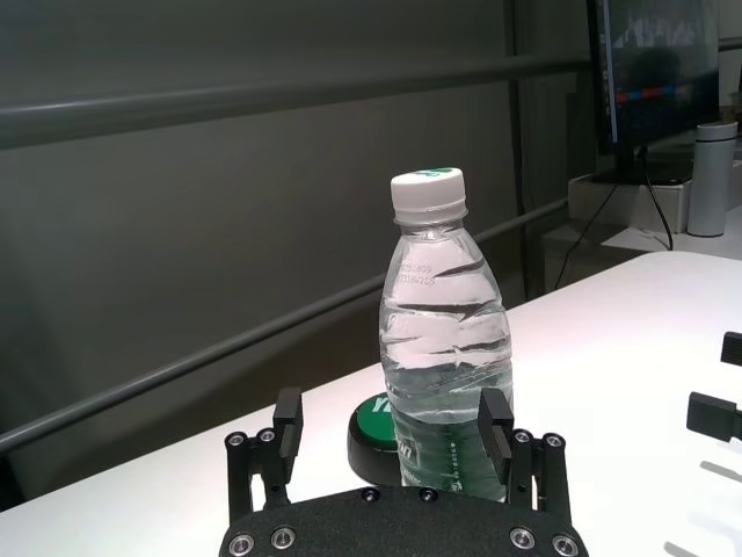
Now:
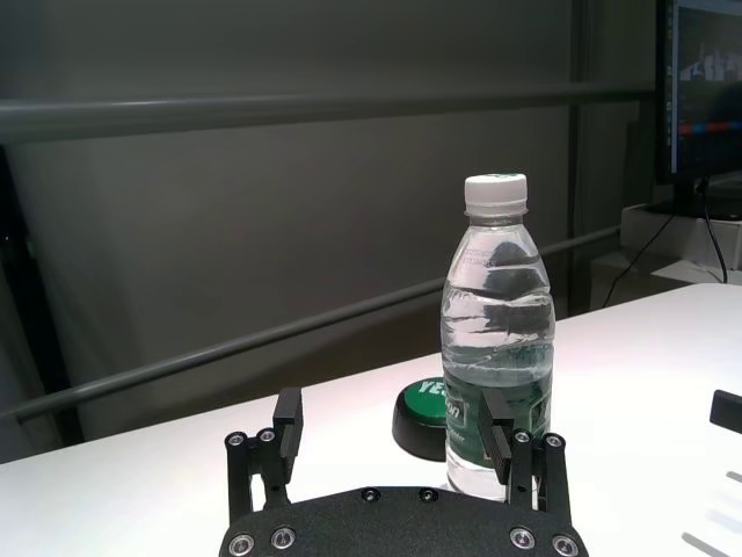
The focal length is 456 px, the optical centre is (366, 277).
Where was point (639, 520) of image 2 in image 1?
[617, 532]
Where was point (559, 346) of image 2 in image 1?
[518, 338]
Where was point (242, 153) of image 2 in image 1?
[167, 156]
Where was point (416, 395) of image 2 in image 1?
[370, 415]
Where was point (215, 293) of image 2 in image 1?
[154, 310]
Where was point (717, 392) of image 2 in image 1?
[692, 396]
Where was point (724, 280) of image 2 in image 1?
[670, 245]
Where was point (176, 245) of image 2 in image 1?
[104, 263]
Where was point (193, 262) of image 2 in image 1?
[125, 280]
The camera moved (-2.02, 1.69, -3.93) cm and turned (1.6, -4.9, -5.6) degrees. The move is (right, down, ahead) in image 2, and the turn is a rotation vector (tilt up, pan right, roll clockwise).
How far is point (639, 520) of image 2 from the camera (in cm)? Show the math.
Same point in image 1: (617, 532)
Lens distortion: small
Without the rotation = (617, 532) rotated by (-1.6, 4.9, 5.6) degrees = (646, 590)
Parallax in y = 590 - 520 = 70 px
Pixels from centre = 590 - 277 = 313 px
Depth = (focal length · move down - pixels from centre · move ahead) / parallax = (456 · 1.69 - 313 · (-3.93)) / 70 = (770.64 - (-1230.09)) / 70 = 2000.73 / 70 = 28.6 cm
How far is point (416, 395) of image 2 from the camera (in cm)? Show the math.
Same point in image 1: (370, 415)
Lens distortion: small
Without the rotation = (370, 415) rotated by (-1.6, 4.9, 5.6) degrees = (395, 431)
Parallax in y = 431 - 395 = 36 px
Pixels from centre = 431 - 277 = 154 px
Depth = (focal length · move down - pixels from centre · move ahead) / parallax = (456 · 1.69 - 154 · (-3.93)) / 36 = (770.64 - (-605.22)) / 36 = 1375.86 / 36 = 38.2 cm
